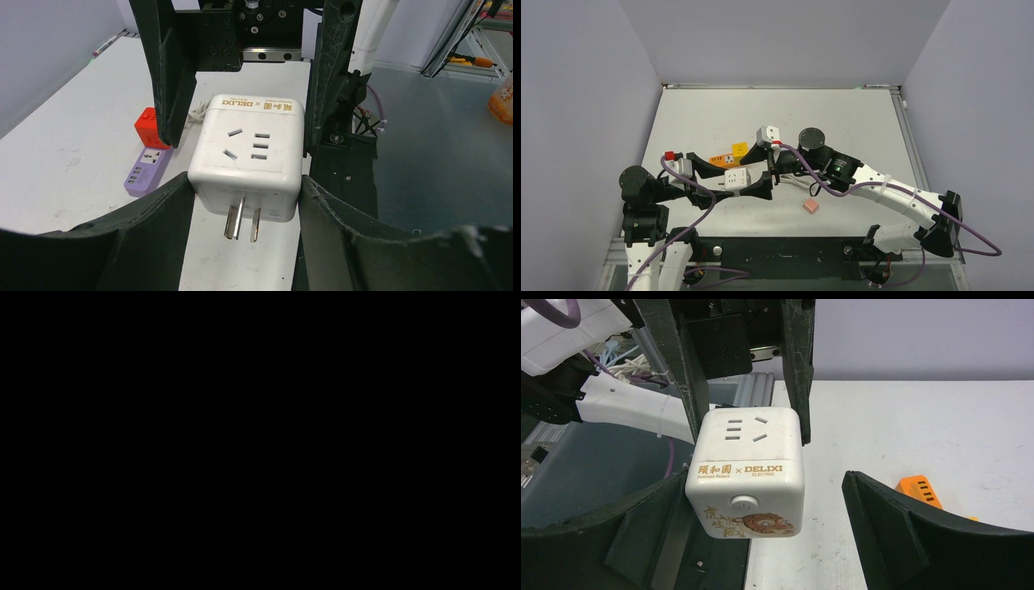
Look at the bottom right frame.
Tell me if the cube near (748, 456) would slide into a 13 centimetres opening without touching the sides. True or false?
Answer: True.
